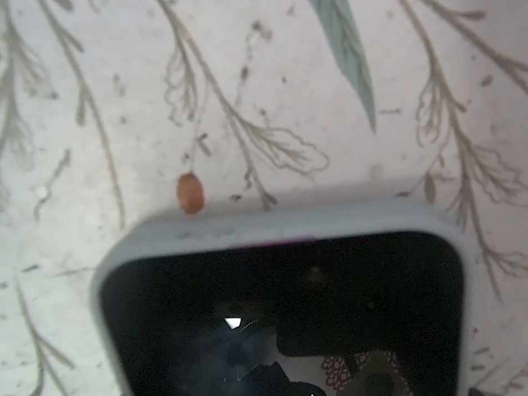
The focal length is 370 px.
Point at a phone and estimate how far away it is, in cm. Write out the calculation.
Position in the image: (286, 334)
Opposite edges: (113, 366), (467, 366)
Span in pixels = 467 - 113 = 354 px
True span ≈ 7.1 cm
Distance = focal length * true span / span in pixels = 370 * 7.1 / 354 = 7.4 cm
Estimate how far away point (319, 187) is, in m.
0.073
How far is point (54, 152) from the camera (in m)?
0.069
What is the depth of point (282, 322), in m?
0.076
